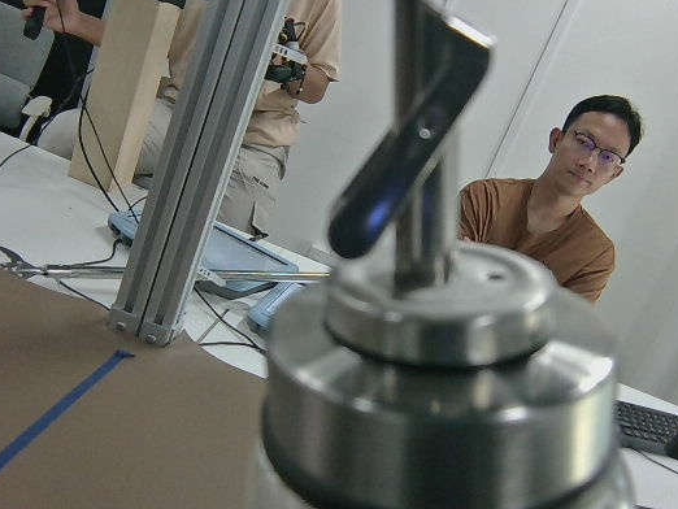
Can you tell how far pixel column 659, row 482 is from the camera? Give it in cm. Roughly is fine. That's 94 centimeters.
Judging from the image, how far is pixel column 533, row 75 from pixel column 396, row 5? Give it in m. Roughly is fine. Estimated: 2.31 meters.
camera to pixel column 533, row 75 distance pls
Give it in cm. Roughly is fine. 226 centimeters, roughly.
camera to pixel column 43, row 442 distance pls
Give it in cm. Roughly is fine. Pixel column 43, row 442 sits about 45 centimeters away.
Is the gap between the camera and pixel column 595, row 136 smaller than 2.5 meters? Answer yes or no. Yes
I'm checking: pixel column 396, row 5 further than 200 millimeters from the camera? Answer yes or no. No
